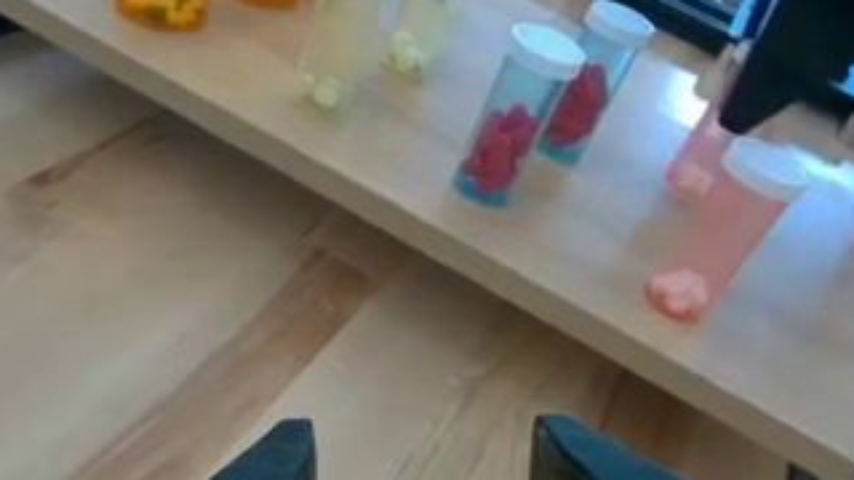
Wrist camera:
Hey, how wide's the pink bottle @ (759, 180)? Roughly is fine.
2 cm.

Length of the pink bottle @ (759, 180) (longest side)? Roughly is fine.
6 cm.

